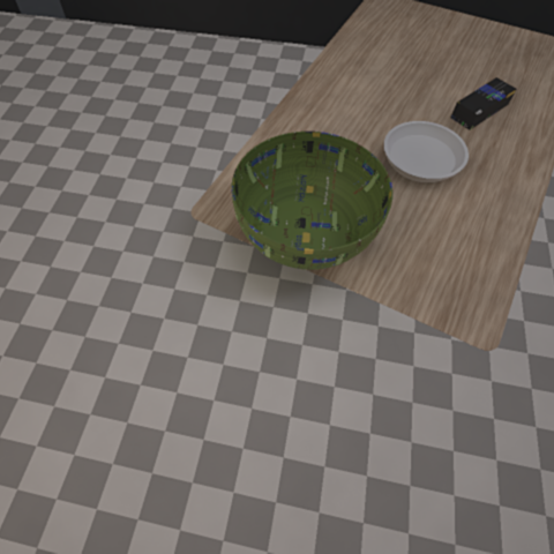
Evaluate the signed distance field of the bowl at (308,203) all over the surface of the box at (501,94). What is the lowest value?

approx. 168 millimeters

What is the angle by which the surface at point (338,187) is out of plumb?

approx. 36 degrees

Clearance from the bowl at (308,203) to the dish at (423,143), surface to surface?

approx. 59 millimeters

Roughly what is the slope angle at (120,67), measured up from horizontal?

approx. 0 degrees

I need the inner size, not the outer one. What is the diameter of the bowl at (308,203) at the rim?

approx. 126 millimeters

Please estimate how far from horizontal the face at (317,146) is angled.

approx. 83 degrees

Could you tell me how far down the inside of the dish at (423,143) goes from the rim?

approx. 11 millimeters

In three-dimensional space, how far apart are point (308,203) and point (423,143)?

approx. 149 millimeters

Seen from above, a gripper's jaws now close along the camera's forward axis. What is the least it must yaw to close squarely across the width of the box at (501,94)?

approx. 40 degrees

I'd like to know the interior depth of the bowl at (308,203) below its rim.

approx. 58 millimeters

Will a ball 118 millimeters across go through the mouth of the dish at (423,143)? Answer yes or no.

no

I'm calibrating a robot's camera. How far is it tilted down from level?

approx. 58 degrees

